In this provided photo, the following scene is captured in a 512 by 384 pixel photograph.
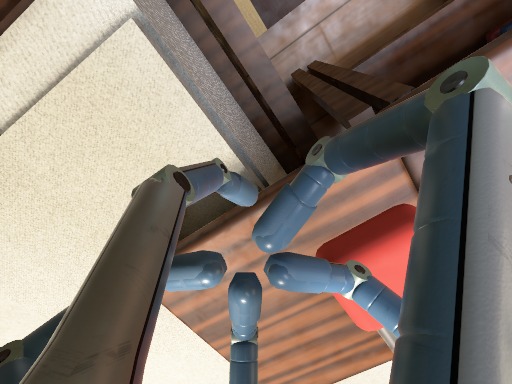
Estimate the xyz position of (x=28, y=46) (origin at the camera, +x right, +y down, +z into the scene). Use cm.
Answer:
(-34.6, -22.1, 45.2)

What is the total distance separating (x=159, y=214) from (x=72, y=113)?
494 mm

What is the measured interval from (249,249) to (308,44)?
2.751 feet

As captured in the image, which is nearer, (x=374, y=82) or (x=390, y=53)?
(x=374, y=82)

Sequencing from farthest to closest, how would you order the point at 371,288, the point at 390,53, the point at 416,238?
the point at 390,53 → the point at 371,288 → the point at 416,238

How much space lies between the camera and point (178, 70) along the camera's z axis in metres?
0.47

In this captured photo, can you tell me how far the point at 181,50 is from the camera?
1.733 ft

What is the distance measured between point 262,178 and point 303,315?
0.828 ft

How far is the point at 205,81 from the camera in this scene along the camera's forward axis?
564mm

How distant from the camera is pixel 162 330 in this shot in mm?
695

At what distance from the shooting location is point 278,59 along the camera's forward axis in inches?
40.68

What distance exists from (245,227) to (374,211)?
18.5 cm

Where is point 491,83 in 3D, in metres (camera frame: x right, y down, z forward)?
(0.046, -0.021, 0.058)

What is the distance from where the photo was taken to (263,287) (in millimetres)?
483

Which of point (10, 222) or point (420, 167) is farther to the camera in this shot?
point (10, 222)

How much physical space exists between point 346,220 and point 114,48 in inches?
16.36

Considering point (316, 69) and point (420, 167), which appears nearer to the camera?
point (420, 167)

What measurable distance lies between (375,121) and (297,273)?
0.06 m

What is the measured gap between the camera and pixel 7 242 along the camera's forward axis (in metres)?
0.58

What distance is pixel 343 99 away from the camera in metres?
0.51

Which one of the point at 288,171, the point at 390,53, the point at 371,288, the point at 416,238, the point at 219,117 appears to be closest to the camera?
the point at 416,238

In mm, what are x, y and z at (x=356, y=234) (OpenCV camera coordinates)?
(63, 27, 187)

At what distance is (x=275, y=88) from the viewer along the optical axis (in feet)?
2.40
